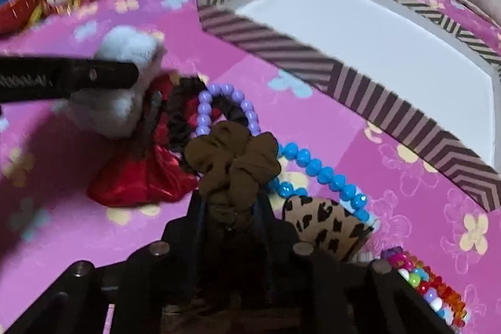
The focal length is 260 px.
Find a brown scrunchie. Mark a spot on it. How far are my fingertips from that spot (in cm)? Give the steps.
Where the fingertips would meet: pixel (228, 203), depth: about 12.9 cm
Brown scrunchie: pixel (236, 162), depth: about 11.4 cm
Ahead = object depth - fingertip depth = 11.4 - 12.9 = -1.5 cm
Right of the fingertips: about 0.4 cm
Down from the fingertips: about -2.3 cm
Straight-line distance = sqrt(ahead^2 + right^2 + down^2) = sqrt((-1.5)^2 + 0.4^2 + (-2.3)^2) = 2.8 cm
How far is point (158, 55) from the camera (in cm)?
17.3
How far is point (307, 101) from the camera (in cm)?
19.2
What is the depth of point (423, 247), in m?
0.118
